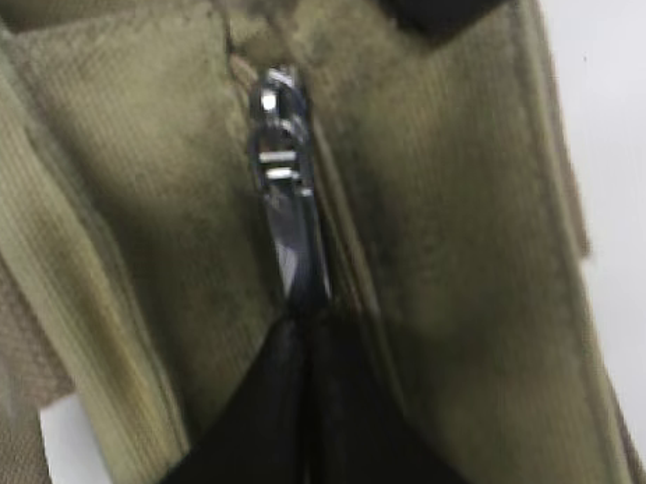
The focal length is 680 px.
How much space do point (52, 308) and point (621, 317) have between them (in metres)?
0.232

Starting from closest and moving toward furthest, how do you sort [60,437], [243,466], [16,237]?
[243,466] → [16,237] → [60,437]

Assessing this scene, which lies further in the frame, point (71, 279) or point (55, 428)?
point (55, 428)

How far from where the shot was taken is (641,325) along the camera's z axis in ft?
0.893

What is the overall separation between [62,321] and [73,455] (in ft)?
0.540

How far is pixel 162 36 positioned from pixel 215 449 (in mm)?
63

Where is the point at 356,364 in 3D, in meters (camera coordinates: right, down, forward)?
(0.005, 0.018, 0.101)

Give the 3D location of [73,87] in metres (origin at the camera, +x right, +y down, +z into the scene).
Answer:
(-0.038, -0.023, 0.104)

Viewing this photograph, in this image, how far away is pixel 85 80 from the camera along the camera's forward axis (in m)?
0.104

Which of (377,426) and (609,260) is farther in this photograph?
(609,260)

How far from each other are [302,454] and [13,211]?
55 millimetres

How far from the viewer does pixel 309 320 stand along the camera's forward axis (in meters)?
0.119

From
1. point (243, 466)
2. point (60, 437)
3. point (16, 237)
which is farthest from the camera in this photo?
point (60, 437)

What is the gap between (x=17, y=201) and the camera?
99 mm

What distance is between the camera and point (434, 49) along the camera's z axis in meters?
0.113

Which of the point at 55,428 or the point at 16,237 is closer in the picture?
the point at 16,237

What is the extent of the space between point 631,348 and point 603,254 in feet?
0.124

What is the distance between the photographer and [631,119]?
0.933 feet

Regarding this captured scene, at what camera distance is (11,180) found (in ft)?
0.324

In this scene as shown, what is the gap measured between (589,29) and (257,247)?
8.92 inches

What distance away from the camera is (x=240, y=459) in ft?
0.257

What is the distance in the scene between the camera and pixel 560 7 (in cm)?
28.8

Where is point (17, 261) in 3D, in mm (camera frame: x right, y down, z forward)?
(-45, 3, 101)
